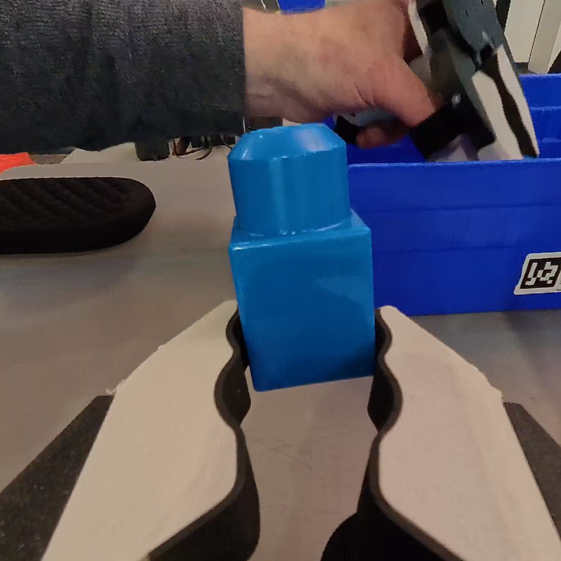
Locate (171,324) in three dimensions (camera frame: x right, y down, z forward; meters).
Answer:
(-0.069, 0.032, 0.307)

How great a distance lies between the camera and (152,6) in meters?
0.302

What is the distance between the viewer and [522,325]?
286mm

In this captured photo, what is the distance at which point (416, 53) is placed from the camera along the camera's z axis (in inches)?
12.73

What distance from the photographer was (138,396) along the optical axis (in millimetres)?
90

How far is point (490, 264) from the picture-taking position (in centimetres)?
27.2

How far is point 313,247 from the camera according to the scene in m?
0.103

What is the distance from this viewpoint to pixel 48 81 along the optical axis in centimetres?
29.8

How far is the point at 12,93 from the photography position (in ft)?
0.978

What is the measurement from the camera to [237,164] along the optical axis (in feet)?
0.343

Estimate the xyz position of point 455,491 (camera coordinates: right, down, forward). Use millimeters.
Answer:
(28, 34, 67)
